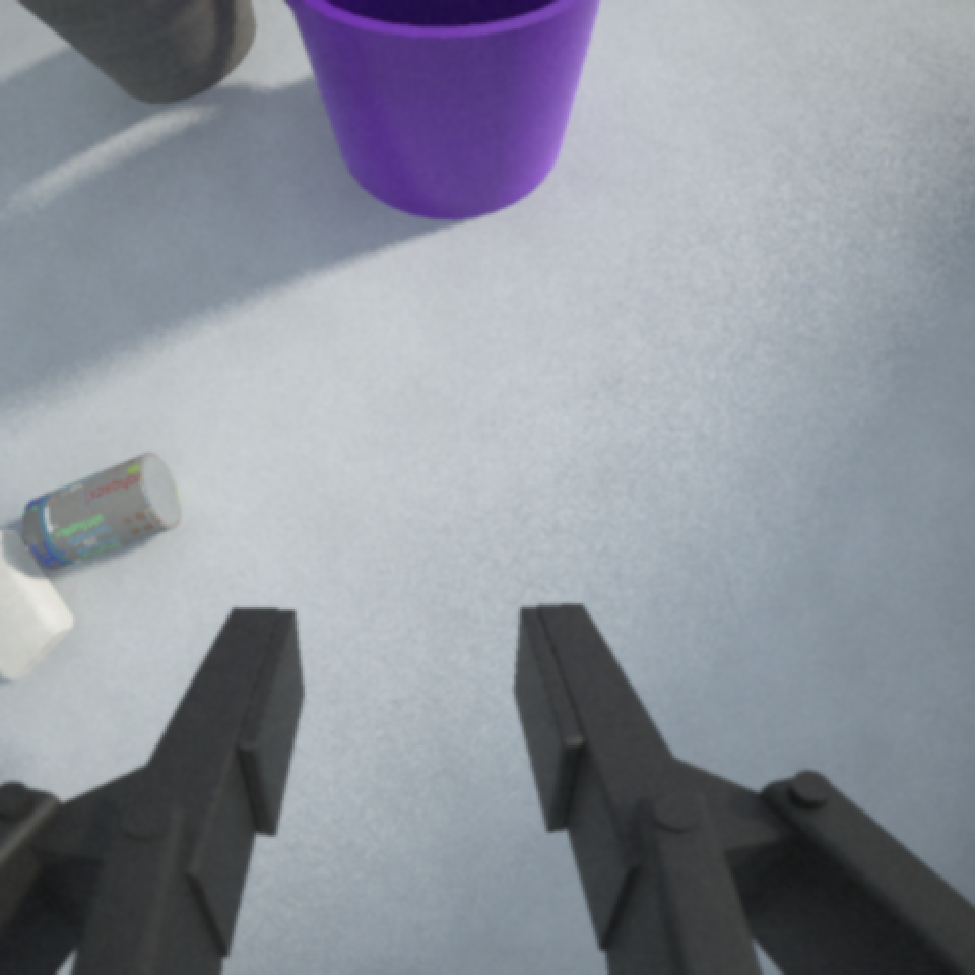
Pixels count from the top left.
Within 5 cm, is the end effector aimed at the mug at <447, 94>?
no
What's the distance from the claw tips to the battery at <102, 512>, in cm?
approximately 13.1 cm
Could you tell me how far to the left or right the charger at <7, 598> is from the fingers, in cm?
left 14.3 cm
Along the tool's pointing axis, how far past the tip is the mug at <447, 94>, in cm?
approximately 7.4 cm
